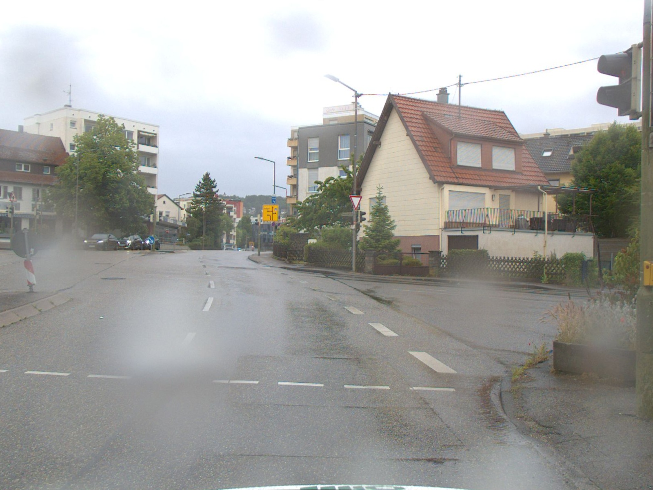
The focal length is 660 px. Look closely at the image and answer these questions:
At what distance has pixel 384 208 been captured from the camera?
3253 cm

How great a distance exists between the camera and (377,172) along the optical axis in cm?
3765

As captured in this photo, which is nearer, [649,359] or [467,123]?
[649,359]

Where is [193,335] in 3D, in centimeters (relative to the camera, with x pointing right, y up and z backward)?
(-207, -135, -1024)

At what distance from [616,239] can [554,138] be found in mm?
20002

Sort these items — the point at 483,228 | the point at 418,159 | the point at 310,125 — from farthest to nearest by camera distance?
the point at 310,125
the point at 418,159
the point at 483,228

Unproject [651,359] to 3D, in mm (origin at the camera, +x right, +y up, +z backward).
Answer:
(3267, -1094, -6676)

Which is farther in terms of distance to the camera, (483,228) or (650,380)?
(483,228)

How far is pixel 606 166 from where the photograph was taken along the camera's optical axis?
131 feet

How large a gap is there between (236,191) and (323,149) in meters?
9.29

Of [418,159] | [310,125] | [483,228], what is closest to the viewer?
[483,228]

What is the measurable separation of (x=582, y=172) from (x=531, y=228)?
38.4 ft

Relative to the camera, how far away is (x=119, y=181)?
7180 centimetres

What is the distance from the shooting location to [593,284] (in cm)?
804

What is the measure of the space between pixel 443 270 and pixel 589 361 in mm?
21841

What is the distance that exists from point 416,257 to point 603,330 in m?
27.2

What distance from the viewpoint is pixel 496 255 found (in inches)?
1197

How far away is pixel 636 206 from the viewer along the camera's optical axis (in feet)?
127

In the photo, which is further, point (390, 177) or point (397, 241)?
point (390, 177)

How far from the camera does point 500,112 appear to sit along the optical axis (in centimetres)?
3983

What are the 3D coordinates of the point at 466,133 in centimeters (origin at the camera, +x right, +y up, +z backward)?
(726, 548, -3416)

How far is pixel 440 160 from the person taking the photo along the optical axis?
110ft

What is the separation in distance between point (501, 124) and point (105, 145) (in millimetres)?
47557
